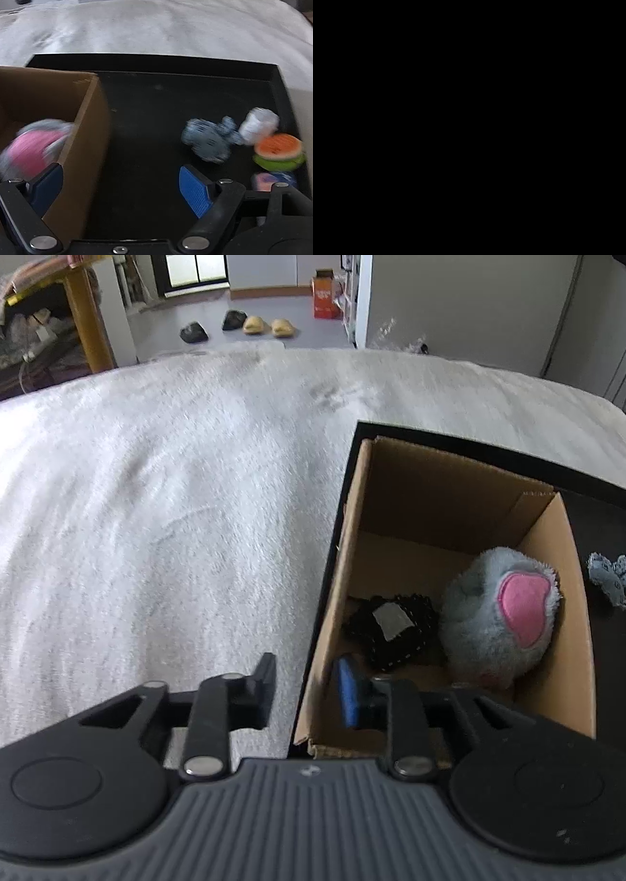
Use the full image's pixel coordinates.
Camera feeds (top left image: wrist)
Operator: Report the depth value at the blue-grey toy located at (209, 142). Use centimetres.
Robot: I'd estimate 29.0 cm.
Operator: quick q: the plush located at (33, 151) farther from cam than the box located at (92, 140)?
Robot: No.
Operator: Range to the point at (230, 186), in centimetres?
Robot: About 9.4 cm from the camera.
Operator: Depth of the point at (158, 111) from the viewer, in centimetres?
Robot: Estimated at 34.3 cm.
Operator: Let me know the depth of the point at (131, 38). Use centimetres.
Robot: 47.8 cm from the camera.
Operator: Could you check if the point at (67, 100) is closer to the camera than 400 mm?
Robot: Yes.
